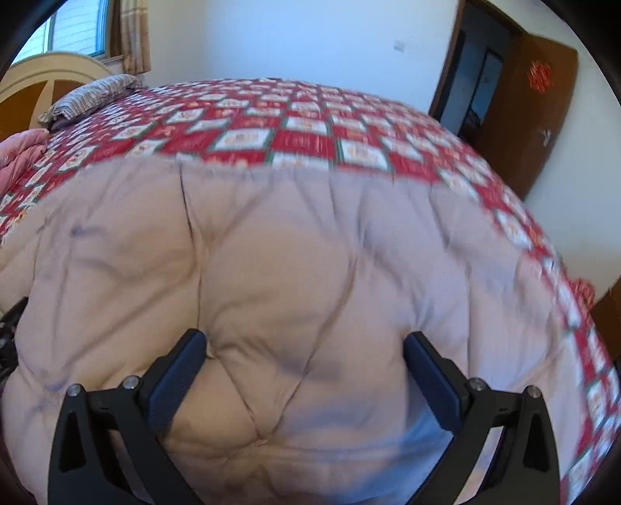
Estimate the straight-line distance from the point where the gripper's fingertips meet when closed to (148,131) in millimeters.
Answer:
506

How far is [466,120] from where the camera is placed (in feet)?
8.701

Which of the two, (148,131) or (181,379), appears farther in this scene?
(148,131)

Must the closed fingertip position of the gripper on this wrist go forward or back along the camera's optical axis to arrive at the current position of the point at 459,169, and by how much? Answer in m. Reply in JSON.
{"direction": "forward", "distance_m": 0.287}

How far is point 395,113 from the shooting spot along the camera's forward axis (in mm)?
665

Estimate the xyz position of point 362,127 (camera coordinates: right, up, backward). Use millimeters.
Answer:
(132, 306, -459)

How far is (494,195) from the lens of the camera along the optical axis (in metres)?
0.374

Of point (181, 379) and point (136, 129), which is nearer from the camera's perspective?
point (181, 379)

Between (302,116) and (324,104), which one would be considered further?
(324,104)

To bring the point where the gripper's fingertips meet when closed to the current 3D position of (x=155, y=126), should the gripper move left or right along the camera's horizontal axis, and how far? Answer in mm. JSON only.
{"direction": "left", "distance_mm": 323}

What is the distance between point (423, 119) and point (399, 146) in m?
0.489

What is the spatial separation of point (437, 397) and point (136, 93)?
155.5 cm

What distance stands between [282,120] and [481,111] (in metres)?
4.213

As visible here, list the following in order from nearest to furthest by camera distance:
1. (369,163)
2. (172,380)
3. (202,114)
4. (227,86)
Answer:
(172,380) < (369,163) < (202,114) < (227,86)

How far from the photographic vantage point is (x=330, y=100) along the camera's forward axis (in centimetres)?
64.0

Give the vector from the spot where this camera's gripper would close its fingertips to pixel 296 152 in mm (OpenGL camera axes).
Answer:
(-10, 197, -186)

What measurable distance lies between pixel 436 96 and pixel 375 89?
0.611 meters

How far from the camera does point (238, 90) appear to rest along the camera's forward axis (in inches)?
25.46

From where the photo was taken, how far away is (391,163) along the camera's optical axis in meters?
0.346

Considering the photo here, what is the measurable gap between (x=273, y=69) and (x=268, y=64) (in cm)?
6.0

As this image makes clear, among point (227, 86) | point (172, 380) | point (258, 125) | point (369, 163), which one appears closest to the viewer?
point (172, 380)

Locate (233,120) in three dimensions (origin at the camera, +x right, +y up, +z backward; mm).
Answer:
(-140, 288, -398)

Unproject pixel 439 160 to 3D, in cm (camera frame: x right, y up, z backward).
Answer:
(29.7, 22.8, -42.2)

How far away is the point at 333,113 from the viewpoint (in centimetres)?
51.5

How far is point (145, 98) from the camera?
64.8 centimetres

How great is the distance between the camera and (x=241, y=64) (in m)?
1.330

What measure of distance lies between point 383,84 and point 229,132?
1863mm
